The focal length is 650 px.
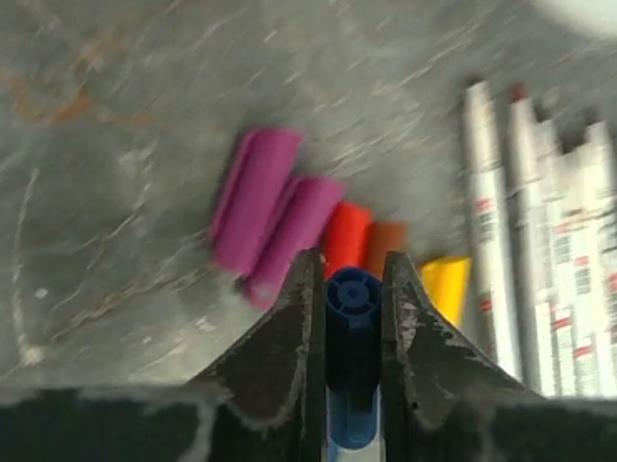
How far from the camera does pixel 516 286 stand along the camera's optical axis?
9.37 inches

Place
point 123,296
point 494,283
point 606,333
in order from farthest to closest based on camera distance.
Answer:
point 606,333
point 494,283
point 123,296

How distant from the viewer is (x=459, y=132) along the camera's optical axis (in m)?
0.218

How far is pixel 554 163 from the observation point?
233 mm

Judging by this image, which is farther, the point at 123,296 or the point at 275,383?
the point at 123,296

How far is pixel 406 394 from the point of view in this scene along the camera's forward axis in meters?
0.073

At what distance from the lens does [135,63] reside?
0.166 meters

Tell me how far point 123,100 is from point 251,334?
0.305 feet

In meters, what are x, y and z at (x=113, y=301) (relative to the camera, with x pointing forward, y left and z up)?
(0.172, 0.049, -0.018)

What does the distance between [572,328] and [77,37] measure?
0.199m

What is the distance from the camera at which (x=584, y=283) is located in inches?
9.63

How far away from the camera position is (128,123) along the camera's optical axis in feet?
0.551

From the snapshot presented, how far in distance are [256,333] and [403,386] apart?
1.05 inches

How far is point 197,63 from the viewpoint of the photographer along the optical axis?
0.174m

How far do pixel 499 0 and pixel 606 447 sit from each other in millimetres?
216

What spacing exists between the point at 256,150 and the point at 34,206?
0.056 m

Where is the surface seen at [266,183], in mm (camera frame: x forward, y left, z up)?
(177, 11, 13)

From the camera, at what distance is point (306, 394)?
0.077m

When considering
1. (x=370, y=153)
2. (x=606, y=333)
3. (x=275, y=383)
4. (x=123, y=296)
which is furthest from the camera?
(x=606, y=333)

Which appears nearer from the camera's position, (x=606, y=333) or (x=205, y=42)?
(x=205, y=42)

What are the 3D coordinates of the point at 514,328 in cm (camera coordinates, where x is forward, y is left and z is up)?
(23.7, -7.6, -3.6)

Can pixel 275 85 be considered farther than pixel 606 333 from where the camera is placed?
No

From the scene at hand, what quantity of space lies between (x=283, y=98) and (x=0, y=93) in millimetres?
72
